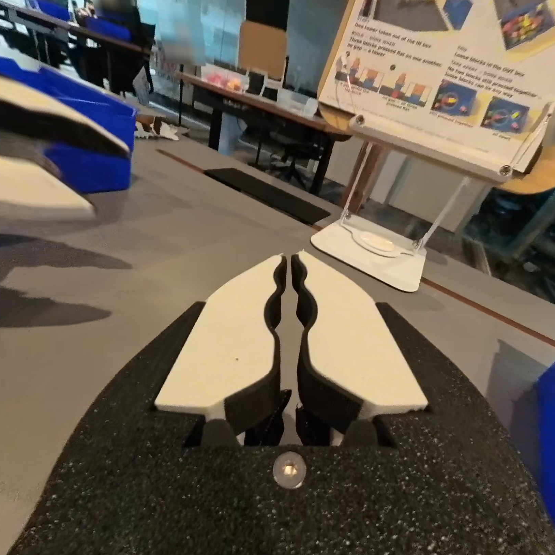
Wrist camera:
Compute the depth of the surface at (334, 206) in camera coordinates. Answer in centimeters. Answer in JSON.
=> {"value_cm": 59.7}
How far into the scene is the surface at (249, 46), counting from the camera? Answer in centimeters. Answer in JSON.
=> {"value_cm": 174.2}
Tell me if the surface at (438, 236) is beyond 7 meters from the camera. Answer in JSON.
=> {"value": false}
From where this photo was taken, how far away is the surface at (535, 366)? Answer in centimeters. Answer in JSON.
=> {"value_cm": 29.3}
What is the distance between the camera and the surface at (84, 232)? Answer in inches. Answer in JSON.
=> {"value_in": 11.4}
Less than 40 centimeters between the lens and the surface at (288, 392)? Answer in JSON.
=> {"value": true}
